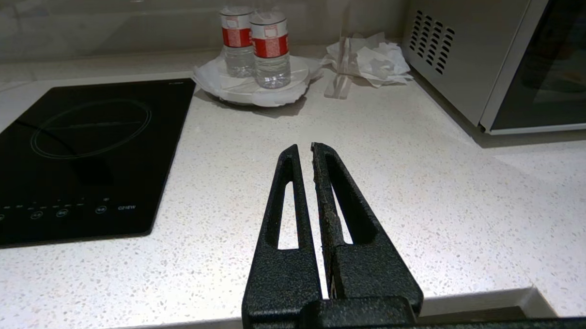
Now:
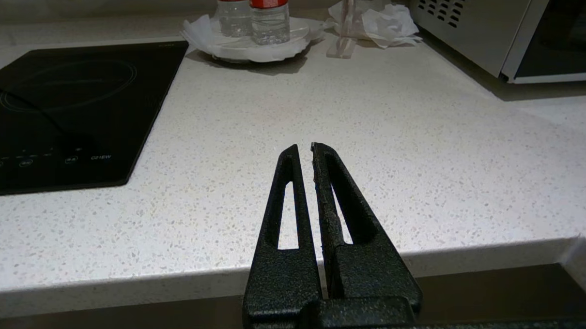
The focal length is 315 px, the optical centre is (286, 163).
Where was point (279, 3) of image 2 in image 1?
[281, 53]
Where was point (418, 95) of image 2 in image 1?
[406, 141]
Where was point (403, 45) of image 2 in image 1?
[395, 84]
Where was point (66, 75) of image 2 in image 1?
[87, 117]
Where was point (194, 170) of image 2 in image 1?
[208, 220]
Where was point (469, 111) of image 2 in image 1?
[450, 158]
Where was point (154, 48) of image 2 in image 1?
[165, 86]
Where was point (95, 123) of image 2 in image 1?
[118, 171]
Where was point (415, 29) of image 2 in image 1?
[407, 68]
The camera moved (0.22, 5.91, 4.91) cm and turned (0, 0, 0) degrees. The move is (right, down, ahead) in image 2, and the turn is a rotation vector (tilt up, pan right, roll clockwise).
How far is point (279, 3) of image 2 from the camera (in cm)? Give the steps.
Same point in image 1: (281, 53)
Lens distortion: small
Without the rotation = (281, 53) rotated by (0, 0, 0) degrees = (281, 53)
Disparity in y = 53 − 3 = 50 px
Pixels from centre = 53 − 163 = -110 px
Depth = (focal length × move down − pixels from centre × move ahead) ÷ disparity = (315 × 5.91 − (-110) × 4.91) ÷ 50 = (1861.65 − (-540.1)) ÷ 50 = 2401.75 ÷ 50 = 48.0 cm
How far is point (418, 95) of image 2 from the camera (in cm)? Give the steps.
Same point in image 1: (406, 141)
Lens distortion: small
Without the rotation = (406, 141) rotated by (0, 0, 0) degrees = (406, 141)
Disparity in y = 141 − 95 = 46 px
Pixels from centre = 141 − 163 = -22 px
Depth = (focal length × move down − pixels from centre × move ahead) ÷ disparity = (315 × 5.91 − (-22) × 4.91) ÷ 46 = (1861.65 − (-108.02)) ÷ 46 = 1969.67 ÷ 46 = 42.8 cm
